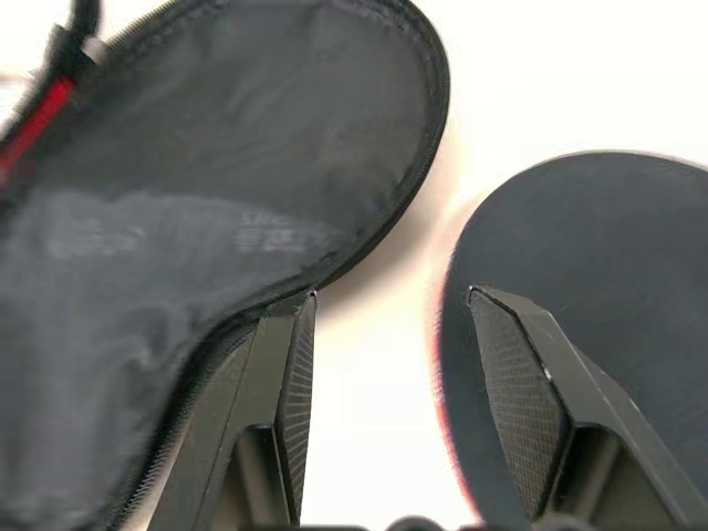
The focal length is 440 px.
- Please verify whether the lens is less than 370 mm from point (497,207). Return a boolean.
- true
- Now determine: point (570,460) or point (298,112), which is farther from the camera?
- point (298,112)
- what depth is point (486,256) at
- 168 mm
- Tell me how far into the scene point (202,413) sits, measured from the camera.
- 65 mm
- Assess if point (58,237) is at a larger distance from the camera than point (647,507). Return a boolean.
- true
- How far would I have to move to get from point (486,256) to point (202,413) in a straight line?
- 130 mm
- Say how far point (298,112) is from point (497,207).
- 104 mm
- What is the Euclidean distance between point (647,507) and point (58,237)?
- 221 mm
